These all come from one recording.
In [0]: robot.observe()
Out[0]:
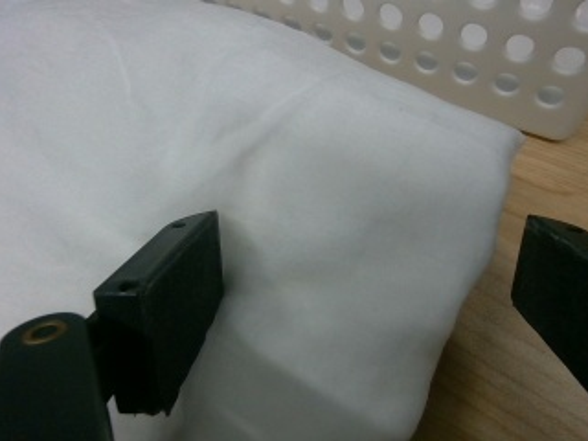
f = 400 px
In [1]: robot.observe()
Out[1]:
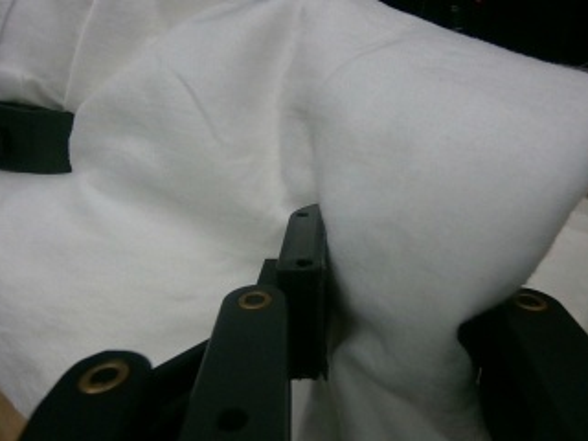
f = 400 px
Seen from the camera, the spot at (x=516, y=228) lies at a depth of 5.8 centimetres.
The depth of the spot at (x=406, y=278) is 7.0 centimetres.
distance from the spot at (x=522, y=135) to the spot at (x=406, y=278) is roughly 3.0 centimetres
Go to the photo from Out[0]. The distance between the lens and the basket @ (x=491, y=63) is 13.0 centimetres.
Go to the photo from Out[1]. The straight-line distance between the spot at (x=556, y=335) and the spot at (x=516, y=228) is 1.8 centimetres.
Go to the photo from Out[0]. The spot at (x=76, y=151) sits 15.6 centimetres from the camera.
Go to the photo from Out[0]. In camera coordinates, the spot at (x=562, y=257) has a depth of 7.5 centimetres.
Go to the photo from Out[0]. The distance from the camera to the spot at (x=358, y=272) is 9.6 centimetres.
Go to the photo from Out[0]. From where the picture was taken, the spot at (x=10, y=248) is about 15.4 centimetres away.
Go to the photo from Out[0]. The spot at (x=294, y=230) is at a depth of 10.7 centimetres.
